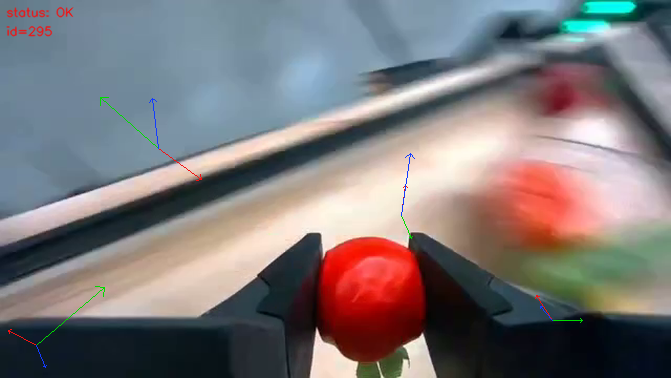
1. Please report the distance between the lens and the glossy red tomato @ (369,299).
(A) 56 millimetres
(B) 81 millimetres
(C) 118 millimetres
B
